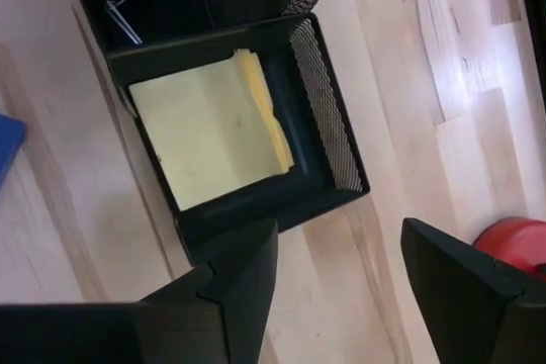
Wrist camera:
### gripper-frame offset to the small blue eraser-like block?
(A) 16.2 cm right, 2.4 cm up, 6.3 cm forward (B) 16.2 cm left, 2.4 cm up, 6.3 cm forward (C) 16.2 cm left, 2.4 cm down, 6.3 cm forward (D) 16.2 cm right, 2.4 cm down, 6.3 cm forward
(B)

